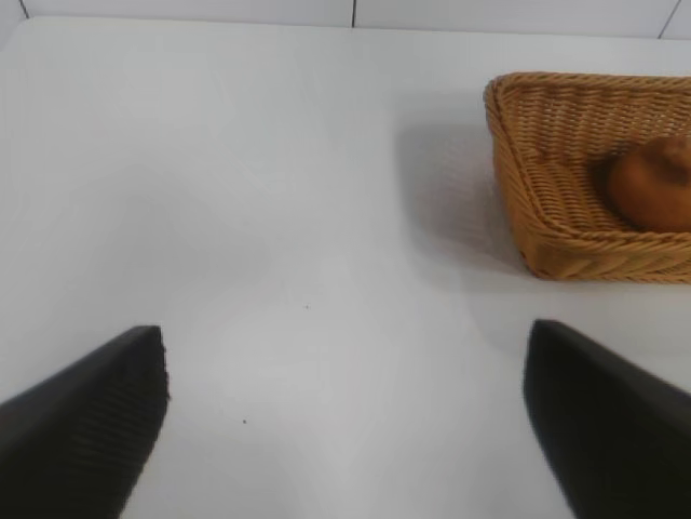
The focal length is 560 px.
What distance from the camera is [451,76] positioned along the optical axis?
2.085 ft

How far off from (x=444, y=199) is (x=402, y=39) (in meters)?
0.266

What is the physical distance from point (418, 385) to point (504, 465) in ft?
0.244

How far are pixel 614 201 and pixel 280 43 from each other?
404 mm

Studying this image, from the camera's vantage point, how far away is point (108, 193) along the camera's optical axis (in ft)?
1.606

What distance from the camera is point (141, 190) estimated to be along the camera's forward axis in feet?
1.621

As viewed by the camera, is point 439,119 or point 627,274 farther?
point 439,119

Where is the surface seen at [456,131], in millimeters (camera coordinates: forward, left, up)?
(574, -107, 117)

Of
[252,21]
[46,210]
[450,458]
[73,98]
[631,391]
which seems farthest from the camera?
[252,21]

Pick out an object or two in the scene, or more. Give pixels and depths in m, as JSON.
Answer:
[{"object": "basket", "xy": [561, 243], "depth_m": 0.364}, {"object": "orange", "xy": [653, 184], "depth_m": 0.468}]

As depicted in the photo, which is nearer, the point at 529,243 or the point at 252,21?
the point at 529,243

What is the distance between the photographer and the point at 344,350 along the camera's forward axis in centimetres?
40.7

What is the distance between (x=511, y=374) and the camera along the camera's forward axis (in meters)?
0.403

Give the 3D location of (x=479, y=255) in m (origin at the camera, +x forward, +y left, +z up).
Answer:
(0.471, -0.107, -0.009)

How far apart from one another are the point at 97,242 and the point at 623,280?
1.395 feet

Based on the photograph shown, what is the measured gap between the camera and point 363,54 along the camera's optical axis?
65.1 cm

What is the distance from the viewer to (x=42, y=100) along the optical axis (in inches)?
22.15

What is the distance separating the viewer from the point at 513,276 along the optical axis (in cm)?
45.9
